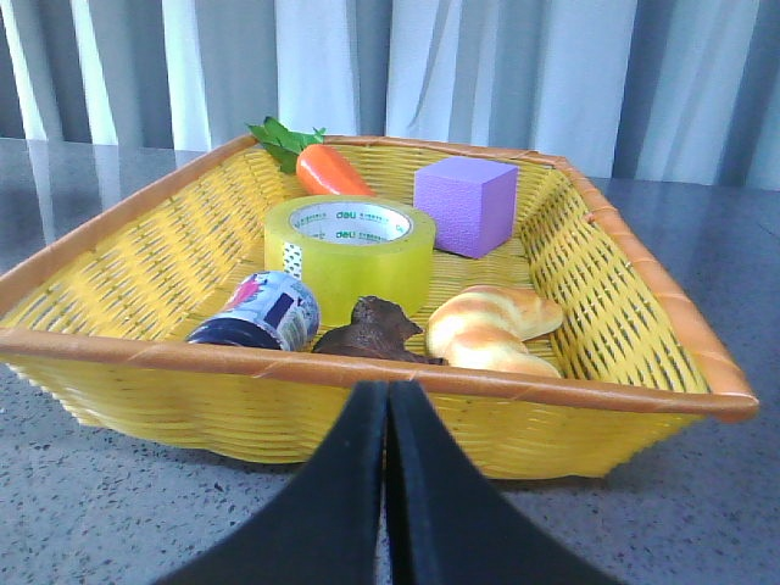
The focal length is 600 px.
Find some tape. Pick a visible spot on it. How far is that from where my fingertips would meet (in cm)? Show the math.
Where the fingertips would meet: at (401, 443), depth ≈ 11.7 cm
Tape: at (350, 252), depth ≈ 33.8 cm
Forward = object depth − fingertip depth = 33.8 − 11.7 = 22.1 cm
Right of the fingertips ≈ -2.3 cm
Down from the fingertips ≈ -4.6 cm
Distance = √(forward² + right² + down²) = √(22.1² + (-2.3)² + (-4.6)²) = 22.7 cm
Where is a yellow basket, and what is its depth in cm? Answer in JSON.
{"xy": [634, 274], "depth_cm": 30.7}
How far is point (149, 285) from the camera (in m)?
0.328
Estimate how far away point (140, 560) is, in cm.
22.4
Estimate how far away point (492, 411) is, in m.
0.213
